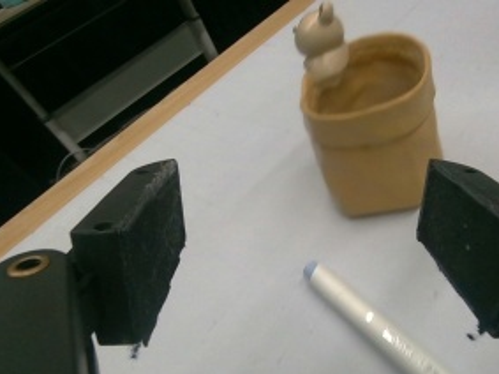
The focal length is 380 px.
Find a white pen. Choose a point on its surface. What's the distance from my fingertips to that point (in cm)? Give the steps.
Where the fingertips would meet: at (299, 195), depth ≈ 10.8 cm
White pen: at (402, 344), depth ≈ 16.8 cm
Forward = object depth − fingertip depth = 16.8 − 10.8 = 6.0 cm
Right of the fingertips ≈ 4.8 cm
Down from the fingertips ≈ 6.3 cm
Straight-line distance = √(forward² + right² + down²) = √(6.0² + 4.8² + 6.3²) = 9.9 cm
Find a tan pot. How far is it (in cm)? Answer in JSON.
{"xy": [371, 133], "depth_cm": 17.9}
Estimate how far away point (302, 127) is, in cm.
31.7
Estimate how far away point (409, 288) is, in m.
0.193
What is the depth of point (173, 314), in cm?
23.2
